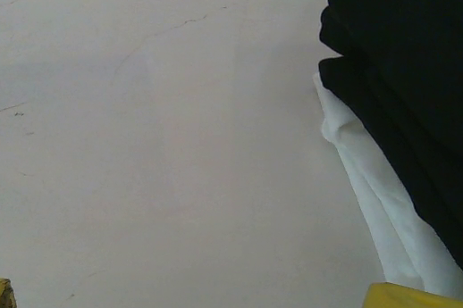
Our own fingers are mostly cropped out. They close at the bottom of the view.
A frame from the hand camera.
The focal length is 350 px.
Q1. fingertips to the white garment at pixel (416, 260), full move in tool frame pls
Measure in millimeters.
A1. right by 91; down by 21; forward by 40

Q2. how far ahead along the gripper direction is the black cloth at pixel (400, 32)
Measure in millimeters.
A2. 80

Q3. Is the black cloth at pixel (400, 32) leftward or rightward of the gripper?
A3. right

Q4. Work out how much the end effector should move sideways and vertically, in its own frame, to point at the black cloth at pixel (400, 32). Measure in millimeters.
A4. right by 84; up by 60

